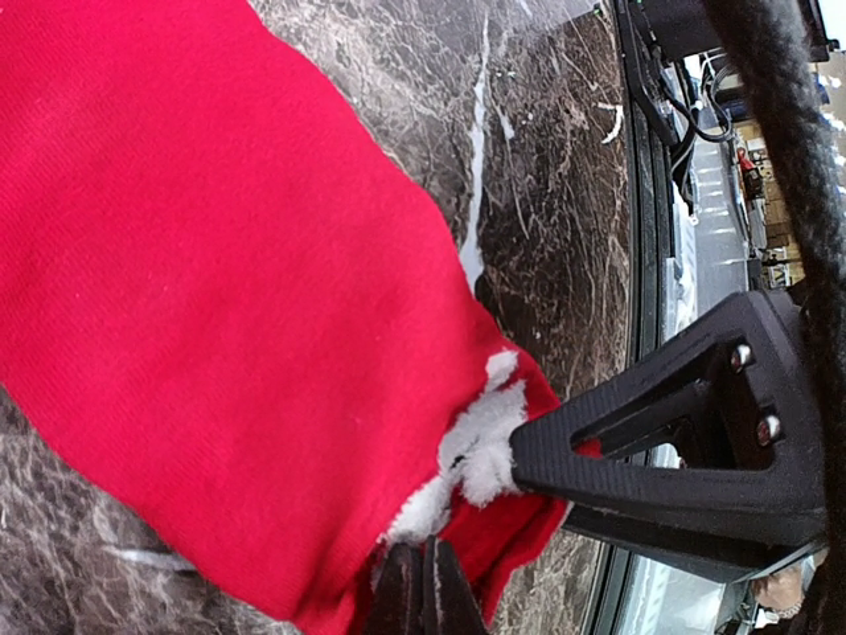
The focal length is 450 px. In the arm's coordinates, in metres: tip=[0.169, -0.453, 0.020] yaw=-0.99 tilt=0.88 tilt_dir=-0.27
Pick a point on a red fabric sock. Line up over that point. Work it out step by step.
Red fabric sock: at (247, 338)
Going straight down, the gripper lands at: (414, 553)
Error right in the image ≈ -0.038 m
Error up in the image ≈ 0.046 m
Image right, in the arm's axes = (cos(yaw), sin(yaw)) = (cos(-0.99), sin(-0.99)) = (0.549, -0.836)
Image up, in the arm's axes = (-sin(yaw), cos(yaw)) = (0.836, 0.549)
Move = error right * image right + error up * image up = -0.038 * (0.549, -0.836) + 0.046 * (0.836, 0.549) = (0.018, 0.057) m
New position = tip + move = (0.169, -0.453) + (0.018, 0.057) = (0.187, -0.396) m
Distance to move = sqrt(0.018^2 + 0.057^2) = 0.060 m
Already lined up (within 0.02 m)? 0.060 >= 0.02, so no
